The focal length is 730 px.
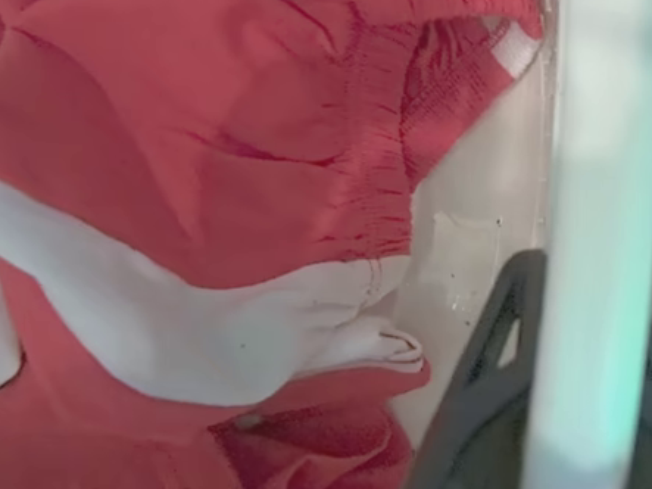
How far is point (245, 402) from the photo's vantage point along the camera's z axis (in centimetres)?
18.0

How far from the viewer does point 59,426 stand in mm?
206

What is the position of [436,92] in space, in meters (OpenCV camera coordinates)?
(0.029, -0.042, 0.200)

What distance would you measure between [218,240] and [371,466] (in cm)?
7.3

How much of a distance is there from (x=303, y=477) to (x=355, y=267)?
5.4 cm

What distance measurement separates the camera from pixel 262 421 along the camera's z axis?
21.1 centimetres

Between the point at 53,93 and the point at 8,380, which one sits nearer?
the point at 53,93

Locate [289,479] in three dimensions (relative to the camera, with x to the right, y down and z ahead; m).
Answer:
(-0.008, 0.058, 0.200)

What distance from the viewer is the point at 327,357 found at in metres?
0.196

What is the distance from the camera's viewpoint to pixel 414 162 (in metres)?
0.209

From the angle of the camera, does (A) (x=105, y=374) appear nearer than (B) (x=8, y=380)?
Yes

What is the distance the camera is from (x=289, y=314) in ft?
0.621

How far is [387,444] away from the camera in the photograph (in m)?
0.209

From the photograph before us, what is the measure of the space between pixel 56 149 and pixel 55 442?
74 mm

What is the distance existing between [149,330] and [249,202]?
0.121 ft

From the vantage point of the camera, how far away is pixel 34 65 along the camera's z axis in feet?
0.613

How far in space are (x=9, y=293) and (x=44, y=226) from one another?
2.2cm

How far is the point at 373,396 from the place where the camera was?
21.1cm

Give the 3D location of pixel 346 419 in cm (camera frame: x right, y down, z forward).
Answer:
(0.6, 4.7, 21.3)

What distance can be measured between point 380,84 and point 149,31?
55 mm
